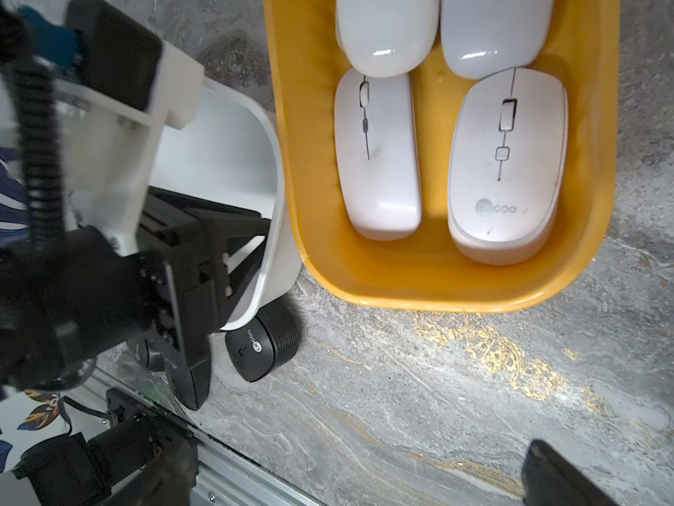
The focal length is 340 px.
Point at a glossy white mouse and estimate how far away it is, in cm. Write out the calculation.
Location: (496, 4)
Opposite edges: (440, 23), (549, 23)
Size in the image = 549 - 440 = 109 px
Actual size ≈ 5.6 cm
Depth = focal length · actual size / size in the image = 340 · 5.6 / 109 = 17.5 cm
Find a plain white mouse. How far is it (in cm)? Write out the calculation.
Location: (510, 132)
Opposite edges: (450, 156), (561, 175)
Size in the image = √((561 - 450)² + (175 - 156)²) = 113 px
Actual size ≈ 5.8 cm
Depth = focal length · actual size / size in the image = 340 · 5.8 / 113 = 17.5 cm
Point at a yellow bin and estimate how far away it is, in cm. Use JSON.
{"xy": [361, 264], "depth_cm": 23.4}
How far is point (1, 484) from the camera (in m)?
0.346
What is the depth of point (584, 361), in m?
0.207
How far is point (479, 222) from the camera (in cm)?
19.3
